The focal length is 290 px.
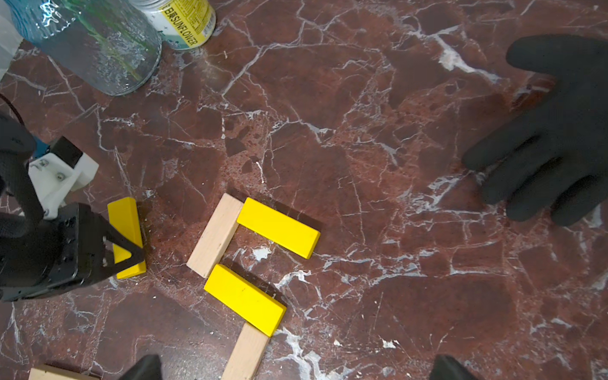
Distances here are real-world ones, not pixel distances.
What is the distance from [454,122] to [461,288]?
16.1 centimetres

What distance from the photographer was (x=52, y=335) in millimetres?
351

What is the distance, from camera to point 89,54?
347 millimetres

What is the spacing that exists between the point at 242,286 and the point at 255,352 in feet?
0.21

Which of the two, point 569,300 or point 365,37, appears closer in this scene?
point 569,300

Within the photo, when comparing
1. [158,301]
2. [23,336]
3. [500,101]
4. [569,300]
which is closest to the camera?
[569,300]

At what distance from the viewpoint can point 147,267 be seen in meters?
0.35

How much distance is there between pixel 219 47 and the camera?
40.4 centimetres

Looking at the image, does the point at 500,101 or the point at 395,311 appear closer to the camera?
the point at 395,311

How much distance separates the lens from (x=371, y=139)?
13.08 inches

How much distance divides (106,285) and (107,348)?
69 mm

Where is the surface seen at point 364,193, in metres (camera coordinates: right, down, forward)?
(0.066, 0.004, 0.319)

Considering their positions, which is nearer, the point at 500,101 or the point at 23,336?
the point at 500,101

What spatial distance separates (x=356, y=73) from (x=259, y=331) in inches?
11.65

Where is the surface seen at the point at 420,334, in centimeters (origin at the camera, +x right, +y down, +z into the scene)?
(11.2, 13.1, 27.8)

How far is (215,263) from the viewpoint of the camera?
32.0 cm

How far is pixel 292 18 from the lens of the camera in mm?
391

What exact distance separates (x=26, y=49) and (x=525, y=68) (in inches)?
28.44

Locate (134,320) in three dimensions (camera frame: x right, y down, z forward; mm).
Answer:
(-205, 147, 336)

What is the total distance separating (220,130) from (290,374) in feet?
0.92

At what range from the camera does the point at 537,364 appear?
256mm

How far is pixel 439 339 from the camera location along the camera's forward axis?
274mm

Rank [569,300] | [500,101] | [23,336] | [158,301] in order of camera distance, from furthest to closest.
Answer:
[23,336]
[158,301]
[500,101]
[569,300]
